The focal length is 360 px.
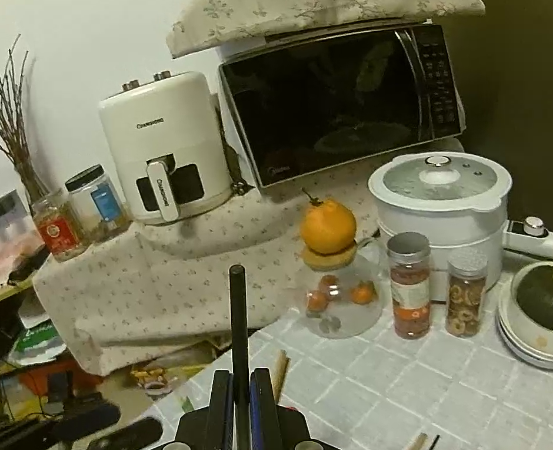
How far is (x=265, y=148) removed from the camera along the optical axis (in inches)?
25.08

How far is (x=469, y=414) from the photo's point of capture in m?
0.347

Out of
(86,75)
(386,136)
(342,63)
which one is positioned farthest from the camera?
(86,75)

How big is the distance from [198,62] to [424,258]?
0.732 meters

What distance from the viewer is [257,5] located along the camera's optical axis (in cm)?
51.6

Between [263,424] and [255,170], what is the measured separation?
0.594 metres

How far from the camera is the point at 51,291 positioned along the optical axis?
2.296ft

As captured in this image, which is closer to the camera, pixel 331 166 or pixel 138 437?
pixel 138 437

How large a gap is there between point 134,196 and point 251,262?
283mm

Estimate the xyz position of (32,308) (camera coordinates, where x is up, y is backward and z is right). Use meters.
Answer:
(-0.203, -0.802, -0.660)

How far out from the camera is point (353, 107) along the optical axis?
0.630 m

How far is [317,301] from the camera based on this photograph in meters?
0.523

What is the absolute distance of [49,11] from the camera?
0.709 m

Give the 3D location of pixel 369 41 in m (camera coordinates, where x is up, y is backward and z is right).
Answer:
(0.337, -0.584, 0.172)

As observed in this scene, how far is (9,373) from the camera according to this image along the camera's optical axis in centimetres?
81.8

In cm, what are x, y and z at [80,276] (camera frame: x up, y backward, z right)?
(-10.2, -71.0, -43.0)

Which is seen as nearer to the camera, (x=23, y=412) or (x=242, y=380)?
(x=242, y=380)

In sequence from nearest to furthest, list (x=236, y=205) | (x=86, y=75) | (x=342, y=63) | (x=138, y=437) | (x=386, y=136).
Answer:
(x=138, y=437) → (x=342, y=63) → (x=386, y=136) → (x=236, y=205) → (x=86, y=75)

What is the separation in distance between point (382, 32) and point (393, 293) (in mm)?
463

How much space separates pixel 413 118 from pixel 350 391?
20.13 inches

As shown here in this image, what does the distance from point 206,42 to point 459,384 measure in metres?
0.590

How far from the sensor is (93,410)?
8.48 inches

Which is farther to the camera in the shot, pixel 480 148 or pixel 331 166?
pixel 480 148
